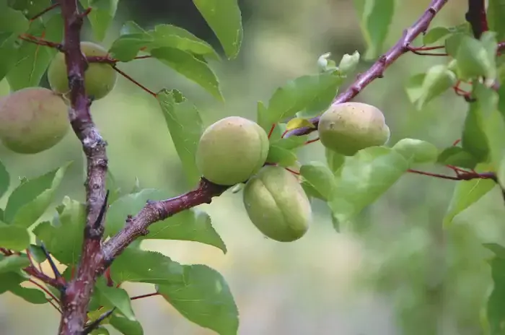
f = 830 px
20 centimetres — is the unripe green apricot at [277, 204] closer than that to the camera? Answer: no
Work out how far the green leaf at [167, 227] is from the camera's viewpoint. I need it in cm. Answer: 44.5 centimetres
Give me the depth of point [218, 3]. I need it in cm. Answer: 45.6 centimetres
